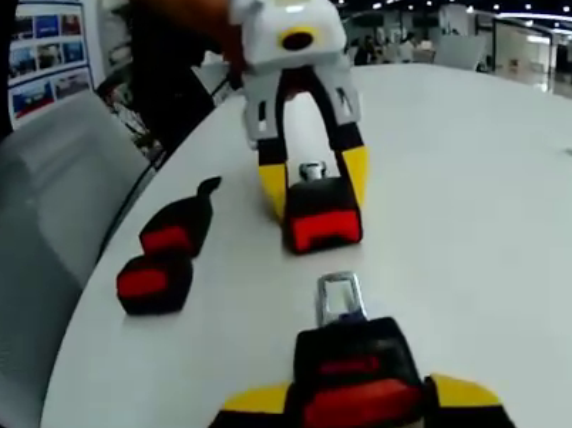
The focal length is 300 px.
### Give the depth of the surface at x=431, y=26 relative to the camera. Give it in mm. Tell me briefly.
It's about 4801 mm away.

### Range to the surface at x=441, y=157? Give it in mm. Tell me briefly.
It's 303 mm away.

### Report the depth value at the surface at x=427, y=232. Give it in mm. Tell me briefly.
I'd estimate 197 mm.

### How far off is the surface at x=199, y=323 from whoever took this picture? Give it in mm. Tell me briefly.
The camera is 173 mm from the surface at x=199, y=323.

### How far off is the surface at x=531, y=205 from whoever took this picture? Give it in mm. Tell me briefly.
Estimated at 196 mm.

### What's the camera's distance to the surface at x=507, y=306? Give it in mm. Tell me briefly.
I'd estimate 126 mm.

### Checking: how far is the surface at x=404, y=145 from my camera right now? Give it in mm. Tell me briefly.
350 mm, roughly.

### What's the 3D distance the surface at x=507, y=306 to the surface at x=404, y=145? Give it in mm. Tell me briefly.
About 265 mm.

